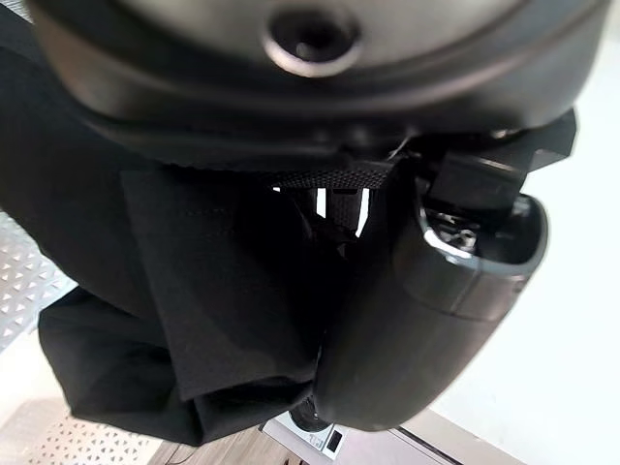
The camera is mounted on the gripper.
Question: Tell me how far into the scene the spot at (523,129) sits, measured from the camera.
[A] 2 cm
[B] 4 cm
[C] 6 cm
[D] 3 cm
Answer: C

Question: distance camera the spot at (450,92)
[A] 9 cm
[B] 5 cm
Answer: B

Question: What's the camera depth reading for the spot at (441,256)?
[A] 9 cm
[B] 6 cm
Answer: B

Question: What is the depth value of the spot at (532,165)?
[A] 6 cm
[B] 10 cm
Answer: A

Question: Measured from the camera, is the spot at (15,195) farther than the spot at (426,231)?
[A] Yes
[B] No
Answer: A

